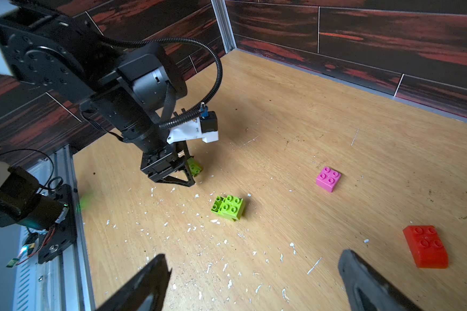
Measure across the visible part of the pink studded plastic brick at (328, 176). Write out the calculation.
Physical span ≈ 3.6 cm
Edges: (322, 187), (333, 169)
Span in pixels = √((333 - 322)² + (187 - 169)²) = 21 px
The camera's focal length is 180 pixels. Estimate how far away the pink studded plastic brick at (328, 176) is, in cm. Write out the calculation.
Distance = focal length × physical span / span in pixels = 180 × 3.6 / 21 = 30.9 cm
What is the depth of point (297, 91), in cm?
52.5
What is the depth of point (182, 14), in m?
0.674
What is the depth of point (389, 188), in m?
0.311
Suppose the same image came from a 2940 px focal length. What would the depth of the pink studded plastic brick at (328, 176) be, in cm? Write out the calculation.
Distance = focal length × physical span / span in pixels = 2940 × 3.6 / 21 = 504.0 cm
